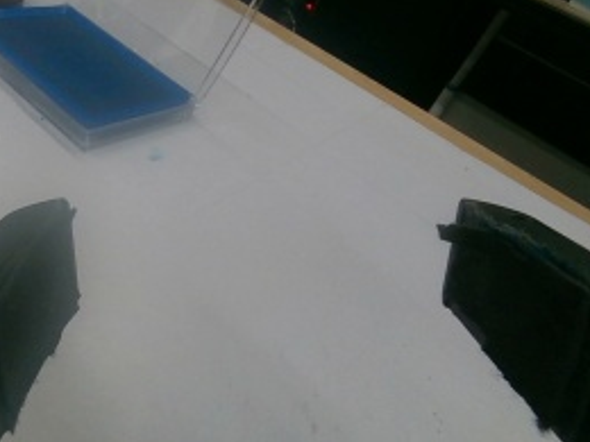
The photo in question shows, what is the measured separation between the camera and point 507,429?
23.1cm

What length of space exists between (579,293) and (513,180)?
40.7 centimetres

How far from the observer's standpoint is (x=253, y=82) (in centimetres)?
40.0

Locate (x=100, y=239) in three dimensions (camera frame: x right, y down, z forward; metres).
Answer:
(-0.087, 0.008, 0.211)

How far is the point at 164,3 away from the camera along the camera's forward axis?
1.076 feet

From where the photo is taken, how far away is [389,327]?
249 mm

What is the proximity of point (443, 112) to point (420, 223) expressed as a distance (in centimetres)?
155.2

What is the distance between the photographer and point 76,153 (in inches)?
9.70

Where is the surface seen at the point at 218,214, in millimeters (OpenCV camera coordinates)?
(-41, -4, 259)

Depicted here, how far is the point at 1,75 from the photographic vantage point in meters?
0.267

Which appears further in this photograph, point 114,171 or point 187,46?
point 187,46

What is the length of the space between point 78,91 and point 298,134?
0.158 meters

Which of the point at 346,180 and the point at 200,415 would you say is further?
the point at 346,180

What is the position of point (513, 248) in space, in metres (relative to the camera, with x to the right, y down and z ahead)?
(0.036, 0.004, 0.088)

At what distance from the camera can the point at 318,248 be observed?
0.272 meters

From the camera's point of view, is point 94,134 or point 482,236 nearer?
point 482,236

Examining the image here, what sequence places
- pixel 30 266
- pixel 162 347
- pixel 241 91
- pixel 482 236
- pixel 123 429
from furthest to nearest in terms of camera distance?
pixel 241 91, pixel 162 347, pixel 123 429, pixel 482 236, pixel 30 266

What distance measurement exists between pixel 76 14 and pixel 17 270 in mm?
332

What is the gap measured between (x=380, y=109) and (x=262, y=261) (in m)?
0.264

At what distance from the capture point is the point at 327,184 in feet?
1.072

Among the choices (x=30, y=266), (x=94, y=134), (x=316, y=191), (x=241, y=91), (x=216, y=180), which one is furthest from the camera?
(x=241, y=91)

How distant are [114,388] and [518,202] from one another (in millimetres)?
356

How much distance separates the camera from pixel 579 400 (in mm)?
77
